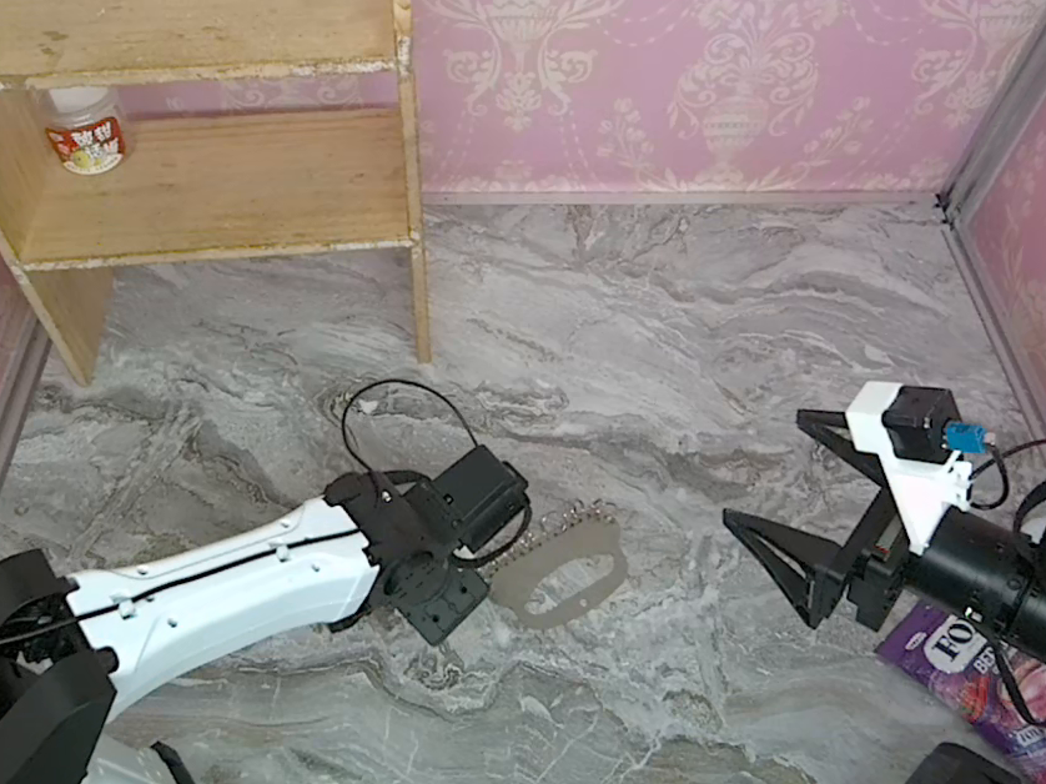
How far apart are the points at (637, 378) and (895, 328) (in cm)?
32.3
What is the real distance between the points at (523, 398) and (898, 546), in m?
0.560
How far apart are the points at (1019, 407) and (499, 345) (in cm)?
58.6
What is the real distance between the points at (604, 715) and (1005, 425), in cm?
55.3
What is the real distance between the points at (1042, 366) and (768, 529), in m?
0.753
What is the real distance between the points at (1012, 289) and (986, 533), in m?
0.782
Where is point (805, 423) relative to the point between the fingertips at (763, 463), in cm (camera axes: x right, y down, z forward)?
3.5, -2.3, 1.9
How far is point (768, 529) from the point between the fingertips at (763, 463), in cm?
6.5
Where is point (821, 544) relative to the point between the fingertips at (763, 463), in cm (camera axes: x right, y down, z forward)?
0.6, 2.9, -8.4
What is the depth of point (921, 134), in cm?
119.1
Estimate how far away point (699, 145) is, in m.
1.207
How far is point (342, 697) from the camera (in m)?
0.833
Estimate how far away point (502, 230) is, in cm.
120.8
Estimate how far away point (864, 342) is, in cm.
108.7
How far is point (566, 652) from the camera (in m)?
0.857
